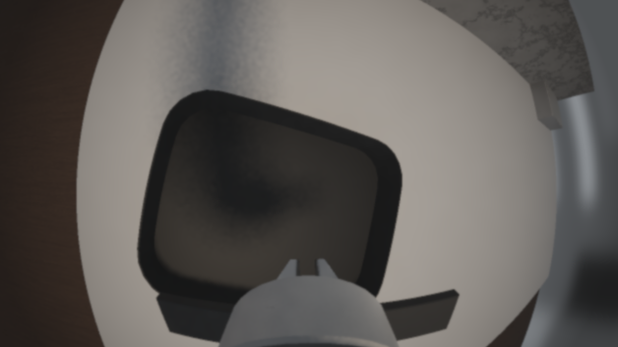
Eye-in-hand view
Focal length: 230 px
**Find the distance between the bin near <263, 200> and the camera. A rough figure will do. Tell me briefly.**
0.29 meters from the camera.

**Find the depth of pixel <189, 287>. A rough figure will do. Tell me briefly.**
Looks like 0.23 meters.

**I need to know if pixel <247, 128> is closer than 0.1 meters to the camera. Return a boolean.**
False

